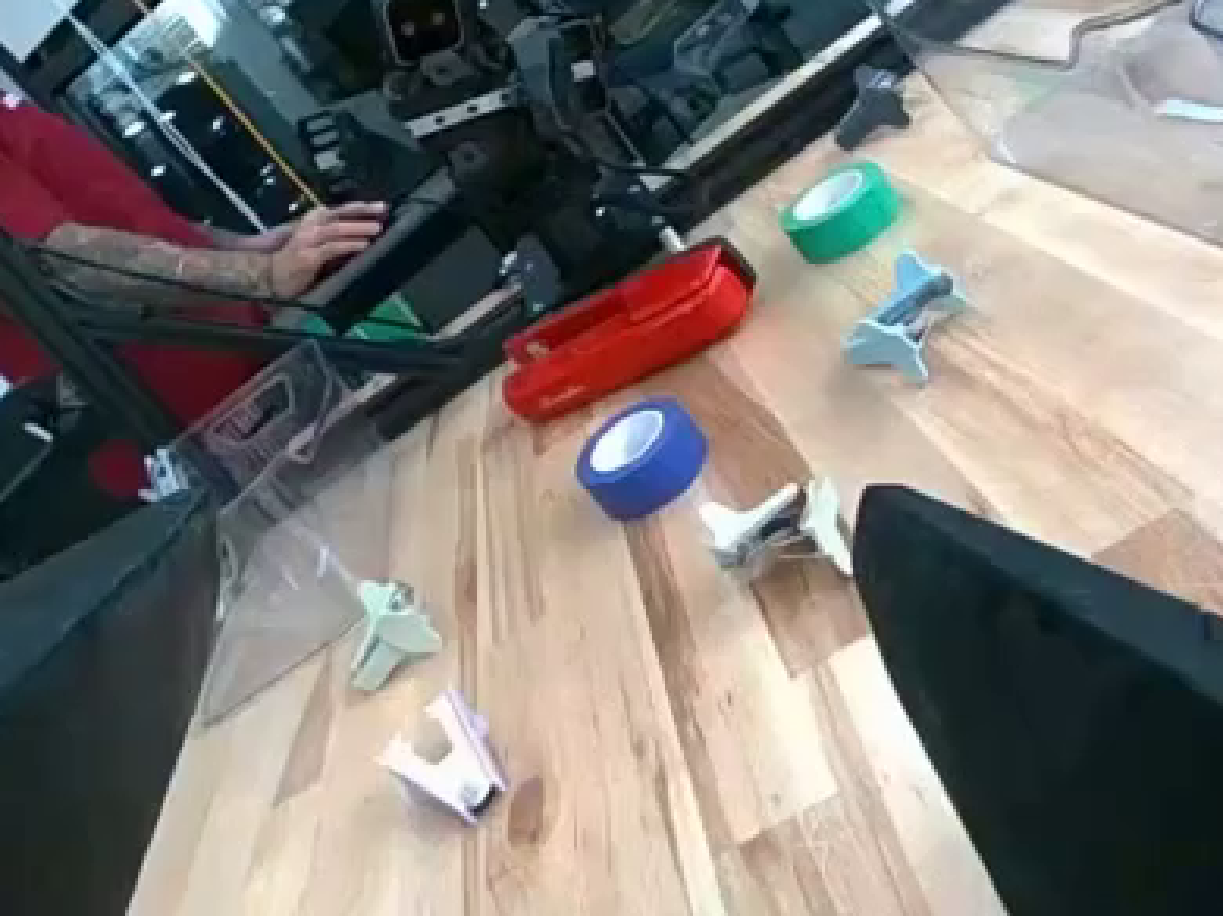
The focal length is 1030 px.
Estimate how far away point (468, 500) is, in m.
0.629
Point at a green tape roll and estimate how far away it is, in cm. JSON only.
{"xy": [838, 214], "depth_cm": 55.1}
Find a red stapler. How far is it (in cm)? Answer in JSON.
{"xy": [666, 315], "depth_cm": 58.0}
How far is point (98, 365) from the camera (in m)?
0.779
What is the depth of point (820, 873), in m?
0.281
